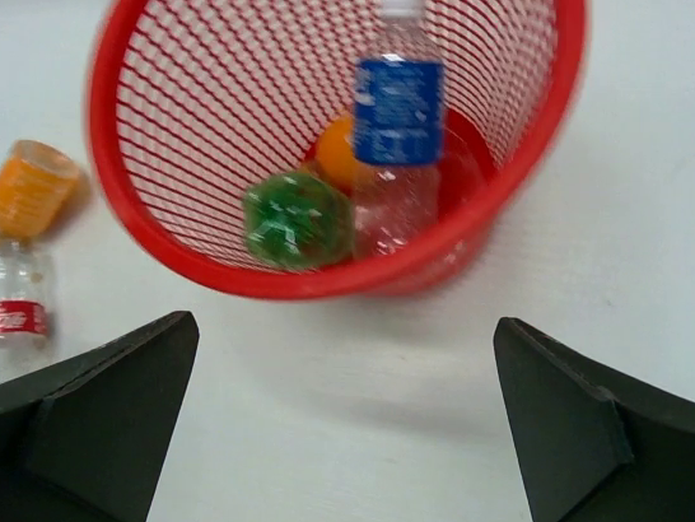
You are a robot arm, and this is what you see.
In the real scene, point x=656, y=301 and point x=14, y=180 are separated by five hundred seventy-three millimetres, point to point.
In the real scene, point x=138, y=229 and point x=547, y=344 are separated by two hundred five millimetres, point to point.
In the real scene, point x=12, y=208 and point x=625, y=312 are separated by five hundred fifty-nine millimetres, point to point.
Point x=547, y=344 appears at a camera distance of one hundred sixteen millimetres.
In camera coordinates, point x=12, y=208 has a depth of four hundred ninety-three millimetres.
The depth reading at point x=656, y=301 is three hundred sixty-three millimetres.
